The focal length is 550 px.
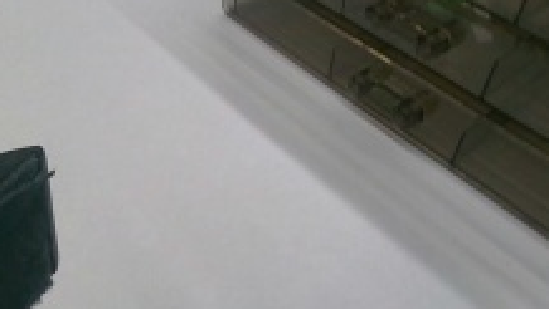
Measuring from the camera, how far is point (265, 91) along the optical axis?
0.259 metres

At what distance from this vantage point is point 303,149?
9.19 inches

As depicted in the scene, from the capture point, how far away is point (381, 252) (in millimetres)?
199

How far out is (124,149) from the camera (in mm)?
227

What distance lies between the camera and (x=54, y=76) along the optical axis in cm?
25.7

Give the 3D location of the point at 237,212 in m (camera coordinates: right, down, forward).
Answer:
(-0.014, 0.022, 0.208)

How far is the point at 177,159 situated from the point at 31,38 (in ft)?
0.383

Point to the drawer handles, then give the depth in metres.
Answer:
[396, 16], 0.214 metres

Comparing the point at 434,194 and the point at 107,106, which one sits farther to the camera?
the point at 107,106

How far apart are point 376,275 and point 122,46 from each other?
0.171m

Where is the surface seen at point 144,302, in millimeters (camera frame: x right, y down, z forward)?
(-42, 48, 180)

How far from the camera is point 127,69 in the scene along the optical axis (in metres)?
0.264

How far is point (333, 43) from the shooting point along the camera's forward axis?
0.812 ft

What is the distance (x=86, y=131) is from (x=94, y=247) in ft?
0.197

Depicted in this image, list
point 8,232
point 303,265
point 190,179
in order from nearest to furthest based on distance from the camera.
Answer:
point 8,232, point 303,265, point 190,179

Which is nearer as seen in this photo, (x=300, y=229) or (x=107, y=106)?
(x=300, y=229)

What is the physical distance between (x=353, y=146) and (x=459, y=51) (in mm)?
61

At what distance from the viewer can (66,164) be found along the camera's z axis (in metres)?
0.219
